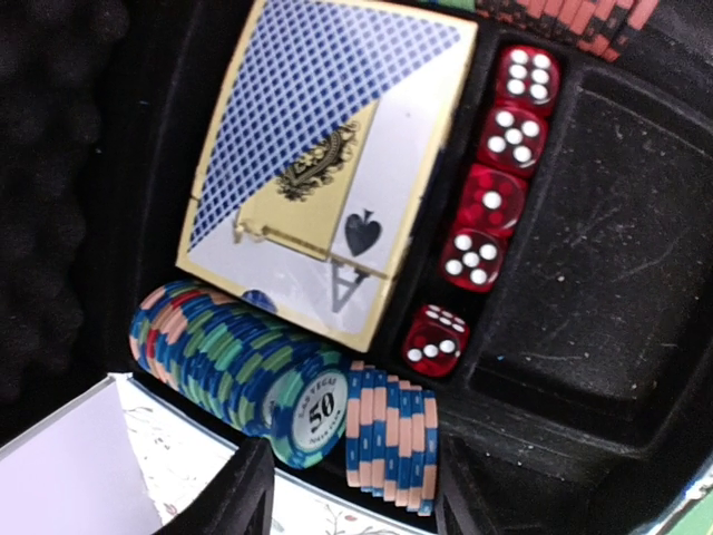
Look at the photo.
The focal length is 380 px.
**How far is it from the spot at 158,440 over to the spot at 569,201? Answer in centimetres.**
22.7 cm

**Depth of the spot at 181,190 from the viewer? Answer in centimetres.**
10.6 cm

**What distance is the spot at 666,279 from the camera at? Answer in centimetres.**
9.1 cm

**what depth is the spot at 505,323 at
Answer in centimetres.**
11.0 cm

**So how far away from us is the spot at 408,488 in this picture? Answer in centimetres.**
8.2 cm

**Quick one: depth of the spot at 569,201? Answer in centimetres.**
9.7 cm

